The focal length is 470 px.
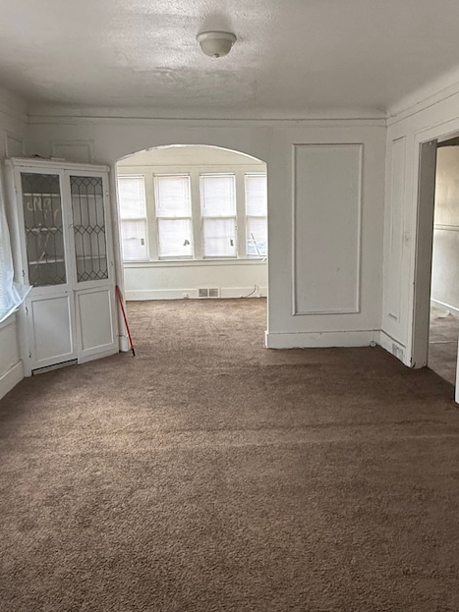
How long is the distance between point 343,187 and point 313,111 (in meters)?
0.86

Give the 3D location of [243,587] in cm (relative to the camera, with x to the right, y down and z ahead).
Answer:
(6, 117, 197)

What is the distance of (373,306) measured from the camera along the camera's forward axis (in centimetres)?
533

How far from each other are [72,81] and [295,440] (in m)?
3.35

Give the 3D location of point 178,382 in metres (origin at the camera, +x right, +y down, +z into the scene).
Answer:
(-0.47, 0.71, 4.36)

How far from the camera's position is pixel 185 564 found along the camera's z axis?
6.92 ft

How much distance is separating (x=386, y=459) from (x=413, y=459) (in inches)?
6.5

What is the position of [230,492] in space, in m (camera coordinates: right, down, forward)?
(0.01, 1.03, 2.63)

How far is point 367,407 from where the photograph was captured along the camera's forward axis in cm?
371

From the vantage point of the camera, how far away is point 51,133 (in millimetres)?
4823

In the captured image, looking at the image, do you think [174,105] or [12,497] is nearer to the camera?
[12,497]

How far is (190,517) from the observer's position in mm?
2428

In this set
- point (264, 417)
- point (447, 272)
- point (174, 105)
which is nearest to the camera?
point (264, 417)

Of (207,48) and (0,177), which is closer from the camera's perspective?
(207,48)

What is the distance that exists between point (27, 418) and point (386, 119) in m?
4.51

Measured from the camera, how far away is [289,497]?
8.45ft

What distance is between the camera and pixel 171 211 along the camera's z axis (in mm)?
8339

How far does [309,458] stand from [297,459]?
0.08 meters

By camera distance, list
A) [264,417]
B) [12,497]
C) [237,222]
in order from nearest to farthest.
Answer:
[12,497]
[264,417]
[237,222]

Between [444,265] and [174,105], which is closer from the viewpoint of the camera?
[174,105]

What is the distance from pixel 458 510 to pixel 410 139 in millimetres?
3328

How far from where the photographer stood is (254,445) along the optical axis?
10.3ft

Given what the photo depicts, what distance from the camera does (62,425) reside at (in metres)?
3.52
